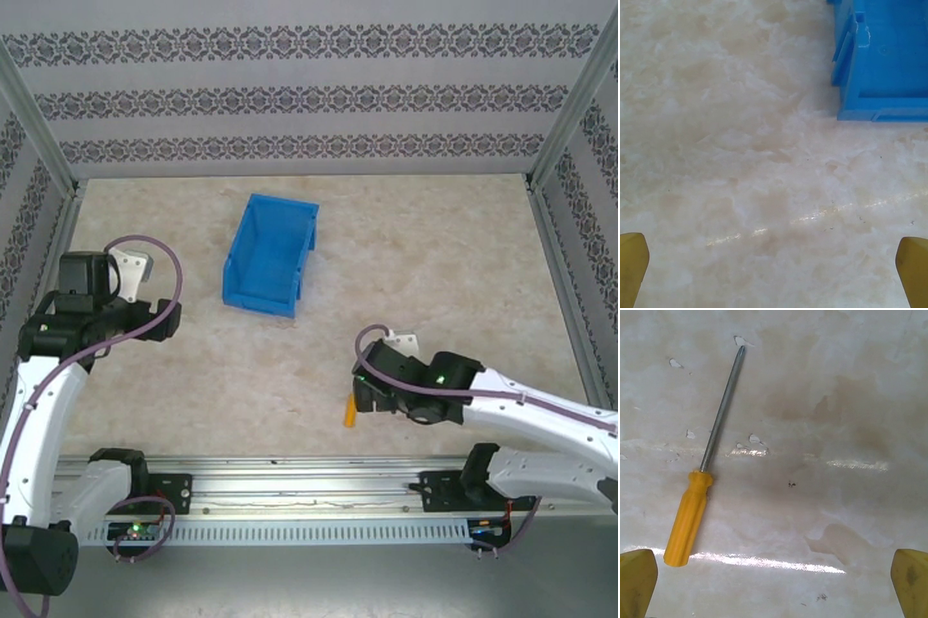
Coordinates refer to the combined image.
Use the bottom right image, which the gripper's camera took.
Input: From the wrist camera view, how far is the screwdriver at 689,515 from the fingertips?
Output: 99mm
